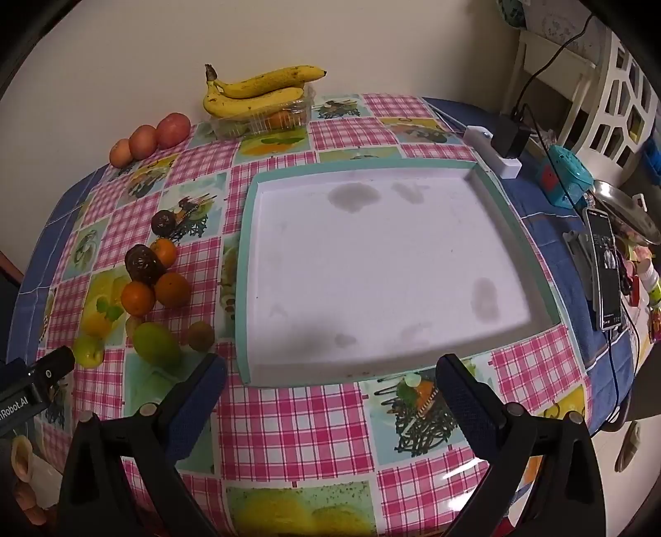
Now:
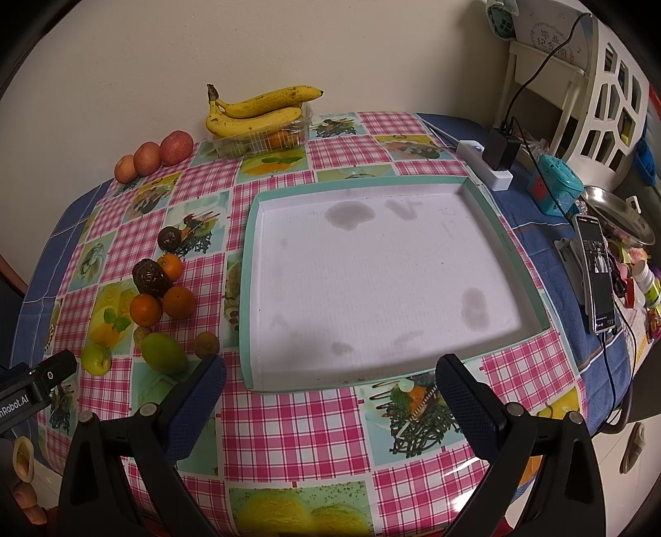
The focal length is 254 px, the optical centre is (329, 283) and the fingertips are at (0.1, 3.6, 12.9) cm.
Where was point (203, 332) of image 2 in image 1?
[197, 321]
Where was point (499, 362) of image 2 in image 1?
[508, 357]
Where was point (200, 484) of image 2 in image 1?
[196, 483]
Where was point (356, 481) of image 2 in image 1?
[359, 481]
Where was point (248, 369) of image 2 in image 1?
[244, 361]
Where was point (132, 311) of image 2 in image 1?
[124, 300]
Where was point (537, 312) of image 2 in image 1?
[547, 306]
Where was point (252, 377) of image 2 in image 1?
[249, 370]
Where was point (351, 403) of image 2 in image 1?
[355, 399]
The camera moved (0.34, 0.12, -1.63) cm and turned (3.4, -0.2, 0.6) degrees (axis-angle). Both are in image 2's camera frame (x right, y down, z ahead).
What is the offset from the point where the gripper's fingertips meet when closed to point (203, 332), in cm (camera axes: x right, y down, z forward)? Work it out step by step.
In image 1: (197, 321)
Lens distortion: too large to triangulate
Estimated depth ~ 21.8 cm
Right of the camera ~ -12.0 cm
Down from the camera ~ 4.6 cm
From the fingertips = (right, down, depth) - fingertips = (-12.0, 4.6, 21.8) - (0.1, 3.6, 12.9) = (-12.1, 1.0, 8.9) cm
Between the fingers? no
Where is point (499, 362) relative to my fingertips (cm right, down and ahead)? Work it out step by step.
In image 1: (508, 357)
Lens distortion: too large to triangulate
Estimated depth ~ 19.7 cm
Right of the camera ~ 16.5 cm
Down from the camera ~ 7.6 cm
From the fingertips = (right, down, depth) - fingertips = (16.5, 7.6, 19.7) - (0.1, 3.6, 12.9) = (16.4, 4.0, 6.8) cm
Between the fingers? no
